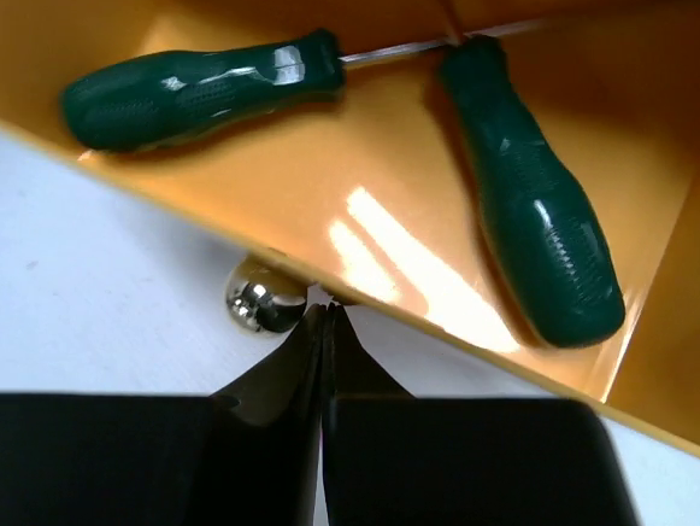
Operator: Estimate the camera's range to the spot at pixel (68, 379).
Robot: 0.280 metres or so.
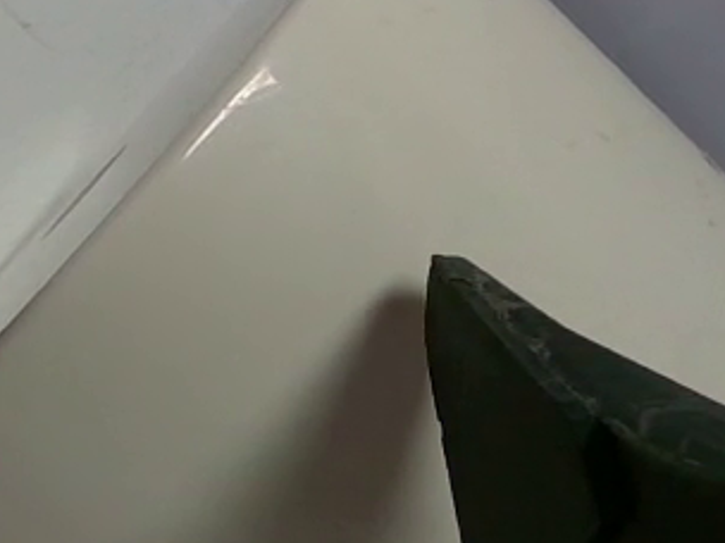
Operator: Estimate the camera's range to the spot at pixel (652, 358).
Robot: 0.182 metres or so.
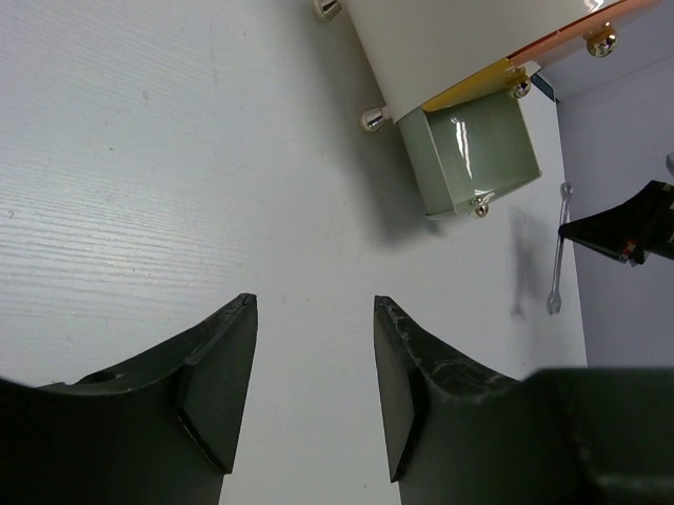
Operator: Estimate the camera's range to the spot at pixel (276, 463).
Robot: 0.327 metres or so.
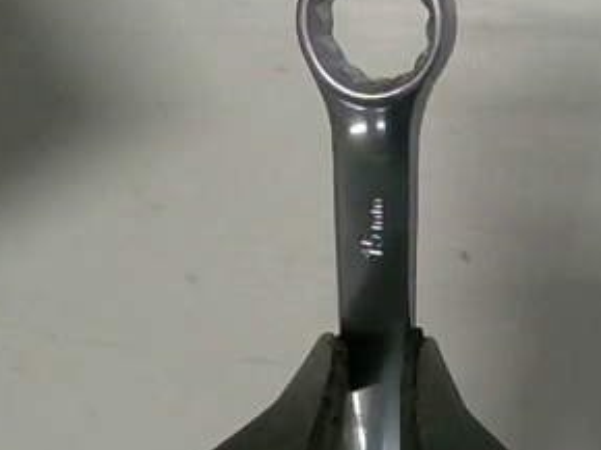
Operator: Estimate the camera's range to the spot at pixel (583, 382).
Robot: 0.207 metres or so.
